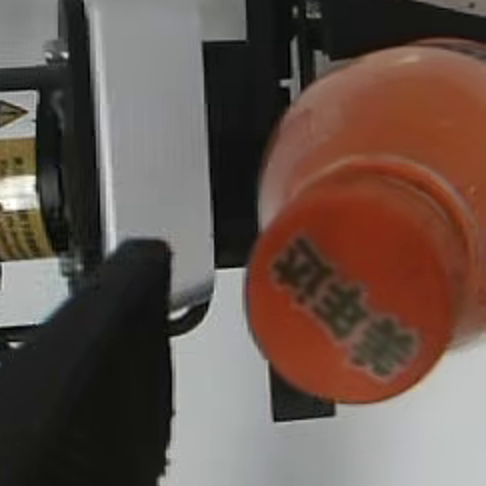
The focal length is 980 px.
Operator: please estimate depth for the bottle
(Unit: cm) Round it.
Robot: 13 centimetres
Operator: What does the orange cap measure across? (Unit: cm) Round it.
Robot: 3 centimetres
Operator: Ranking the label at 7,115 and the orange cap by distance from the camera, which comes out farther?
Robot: The label
